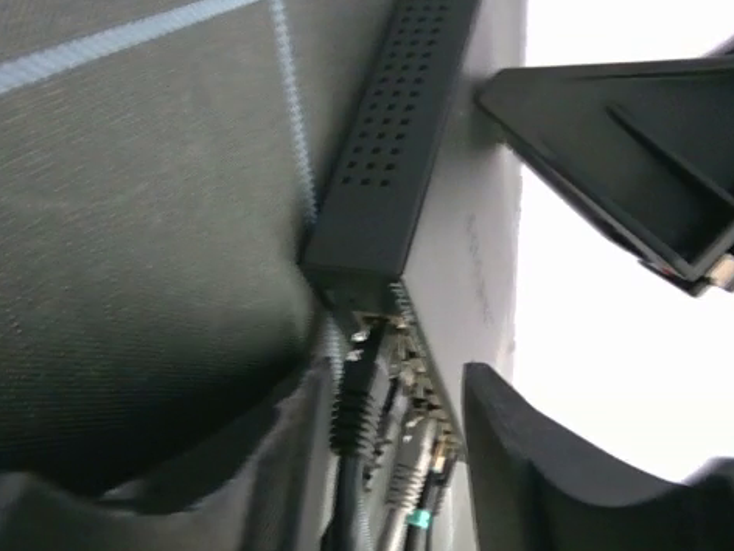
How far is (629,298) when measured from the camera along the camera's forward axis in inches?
23.82

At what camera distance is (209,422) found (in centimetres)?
11.4

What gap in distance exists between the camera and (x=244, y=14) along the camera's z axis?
0.110 m

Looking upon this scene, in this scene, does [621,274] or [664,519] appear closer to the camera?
[664,519]

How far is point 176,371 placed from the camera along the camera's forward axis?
0.338 feet

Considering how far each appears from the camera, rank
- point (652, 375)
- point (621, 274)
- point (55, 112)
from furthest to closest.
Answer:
point (652, 375) > point (621, 274) > point (55, 112)

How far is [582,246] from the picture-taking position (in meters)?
0.580

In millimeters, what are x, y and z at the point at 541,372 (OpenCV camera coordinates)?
(208, 115, 709)

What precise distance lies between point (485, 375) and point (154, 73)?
0.081 meters

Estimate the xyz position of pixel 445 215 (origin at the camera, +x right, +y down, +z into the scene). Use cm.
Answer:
(2.1, -1.6, 16.4)

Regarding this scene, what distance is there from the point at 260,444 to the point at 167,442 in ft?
0.074

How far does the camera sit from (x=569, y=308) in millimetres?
634

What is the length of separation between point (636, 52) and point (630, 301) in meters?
0.251

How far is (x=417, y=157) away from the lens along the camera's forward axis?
14.9 centimetres

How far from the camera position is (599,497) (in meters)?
0.060

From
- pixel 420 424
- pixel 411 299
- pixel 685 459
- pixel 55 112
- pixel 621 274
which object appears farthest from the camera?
pixel 685 459

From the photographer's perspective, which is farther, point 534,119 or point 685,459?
point 685,459

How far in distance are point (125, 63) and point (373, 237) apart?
68mm

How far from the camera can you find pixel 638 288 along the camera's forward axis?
594mm

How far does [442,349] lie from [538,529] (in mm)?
110

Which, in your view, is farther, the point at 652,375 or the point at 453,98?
the point at 652,375

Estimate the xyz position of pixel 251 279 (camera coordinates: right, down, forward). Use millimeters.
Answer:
(-23, 1, 122)

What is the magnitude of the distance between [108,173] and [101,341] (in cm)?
2.3
